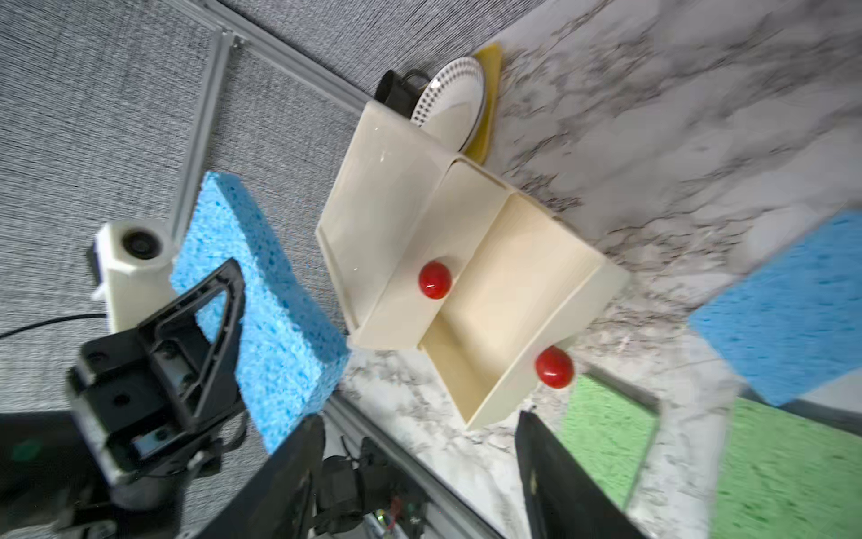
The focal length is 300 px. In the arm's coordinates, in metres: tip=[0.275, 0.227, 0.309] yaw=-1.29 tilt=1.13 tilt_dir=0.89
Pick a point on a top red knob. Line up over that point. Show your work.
Top red knob: pixel (435, 277)
Where the gripper would land: (675, 406)
Error right in the picture: about -0.100 m
Error up in the picture: about 0.094 m
Picture right, in the arm's axes = (cos(yaw), sin(yaw)) = (cos(-1.29), sin(-1.29)) = (0.277, -0.961)
Picture up, in the arm's axes = (-sin(yaw), cos(yaw)) = (0.961, 0.277)
Move = error right * picture right + error up * picture up = -0.100 * (0.277, -0.961) + 0.094 * (0.961, 0.277) = (0.063, 0.122) m
Target = tip + move = (0.275, 0.227) + (0.063, 0.122) = (0.338, 0.349) m
Distance to move = sqrt(0.063^2 + 0.122^2) = 0.137 m
Lined up to begin with (within 0.02 m)? 0.137 >= 0.02, so no
